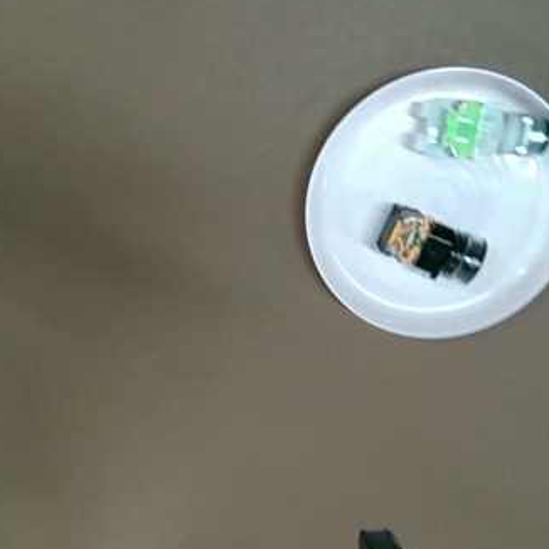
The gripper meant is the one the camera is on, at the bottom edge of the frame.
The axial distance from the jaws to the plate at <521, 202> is 11.6 in.
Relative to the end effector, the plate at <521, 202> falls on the right.
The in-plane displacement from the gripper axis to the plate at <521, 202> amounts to 9.0 in right and 3.9 in up.
